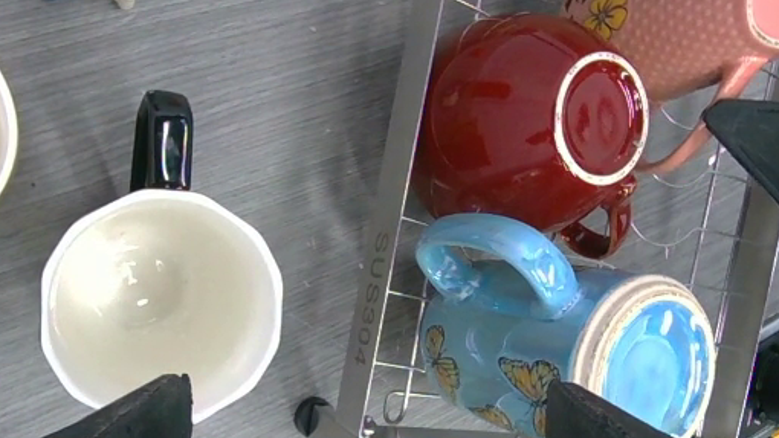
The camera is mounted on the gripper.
To move the blue mug @ (532, 324) onto the spot of the cream mug @ (164, 280) by the shortest path, which way does it go in the image, left or right?
Left.
Assuming grippers parked at each side edge of the image and the closer one picks things up, will the left gripper pick up the cream mug @ (164, 280)?
Yes.
Reading the camera's view from left to right, is the gripper reached before the blue mug @ (532, 324)?
Yes.
